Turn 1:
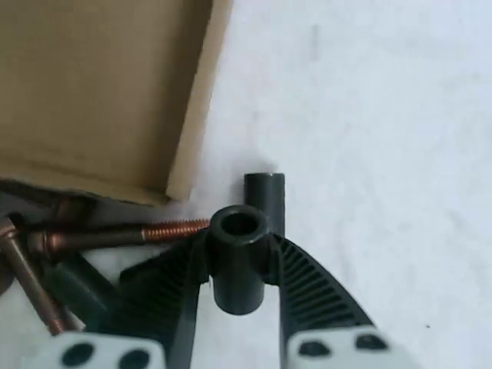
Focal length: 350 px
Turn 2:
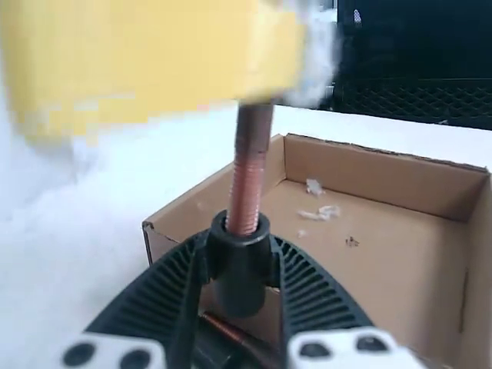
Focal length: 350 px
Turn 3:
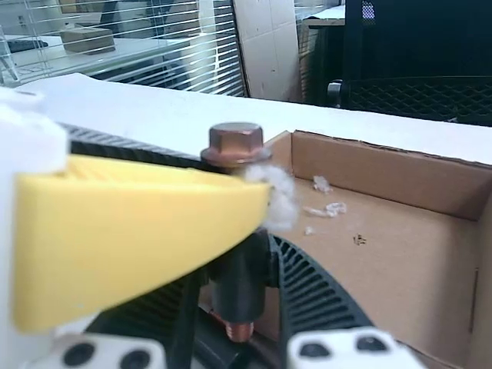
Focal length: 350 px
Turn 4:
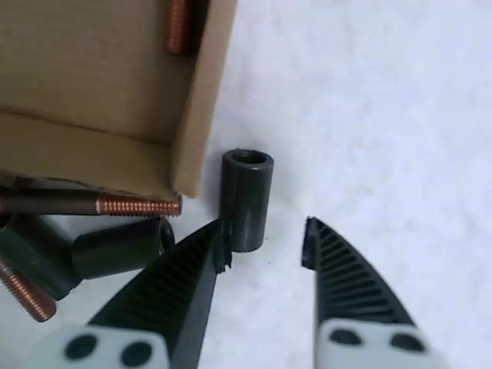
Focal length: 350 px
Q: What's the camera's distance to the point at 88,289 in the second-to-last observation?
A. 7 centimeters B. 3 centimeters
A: A.
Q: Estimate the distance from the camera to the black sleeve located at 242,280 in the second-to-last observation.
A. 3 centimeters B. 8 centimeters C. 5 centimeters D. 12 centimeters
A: D.
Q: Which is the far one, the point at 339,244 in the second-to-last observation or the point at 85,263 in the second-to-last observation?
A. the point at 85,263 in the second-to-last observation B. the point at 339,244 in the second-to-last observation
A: B.
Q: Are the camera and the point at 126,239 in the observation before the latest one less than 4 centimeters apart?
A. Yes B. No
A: B.
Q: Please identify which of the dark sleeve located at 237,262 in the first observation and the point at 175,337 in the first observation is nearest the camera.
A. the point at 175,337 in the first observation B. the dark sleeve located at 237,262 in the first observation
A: A.
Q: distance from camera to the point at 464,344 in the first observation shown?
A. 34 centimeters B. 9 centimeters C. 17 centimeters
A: C.
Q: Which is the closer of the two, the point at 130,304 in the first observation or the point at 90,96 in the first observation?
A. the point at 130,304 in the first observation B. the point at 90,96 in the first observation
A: A.
